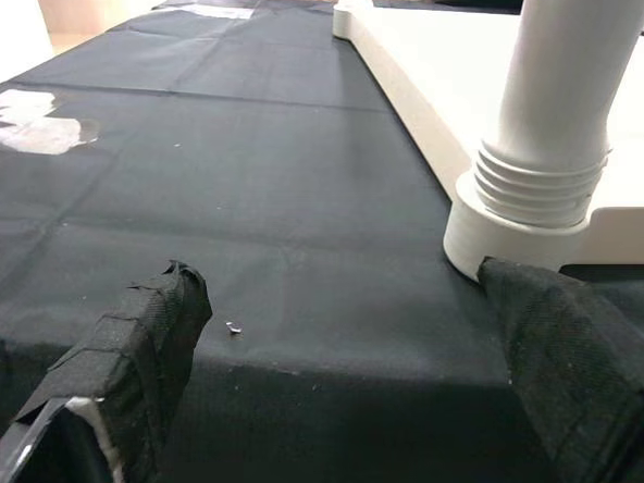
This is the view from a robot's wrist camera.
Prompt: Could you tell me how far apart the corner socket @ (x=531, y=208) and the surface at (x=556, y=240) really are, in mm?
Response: 19 mm

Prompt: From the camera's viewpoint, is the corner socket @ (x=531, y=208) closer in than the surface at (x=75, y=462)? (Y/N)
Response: N

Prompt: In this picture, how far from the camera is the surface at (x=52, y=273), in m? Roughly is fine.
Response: 0.20 m

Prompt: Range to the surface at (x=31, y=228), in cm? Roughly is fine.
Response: 22 cm

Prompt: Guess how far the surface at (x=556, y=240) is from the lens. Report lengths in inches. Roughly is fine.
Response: 7 in

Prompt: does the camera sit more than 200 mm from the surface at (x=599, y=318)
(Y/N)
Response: N

